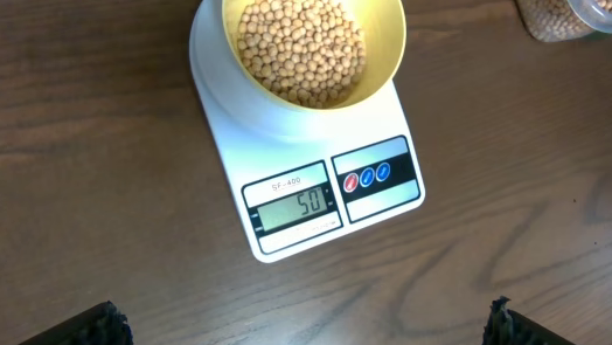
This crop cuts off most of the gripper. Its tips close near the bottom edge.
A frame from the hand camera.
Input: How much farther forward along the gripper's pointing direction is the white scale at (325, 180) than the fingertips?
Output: 7.9 inches
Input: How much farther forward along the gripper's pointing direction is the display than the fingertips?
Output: 7.5 inches
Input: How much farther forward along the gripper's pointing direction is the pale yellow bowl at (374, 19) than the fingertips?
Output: 9.0 inches
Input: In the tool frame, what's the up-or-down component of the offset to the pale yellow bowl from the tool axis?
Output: 2.6 inches up
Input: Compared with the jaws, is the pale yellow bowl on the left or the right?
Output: right
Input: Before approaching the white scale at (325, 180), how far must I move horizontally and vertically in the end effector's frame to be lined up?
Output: 0.5 inches right, 1.8 inches down
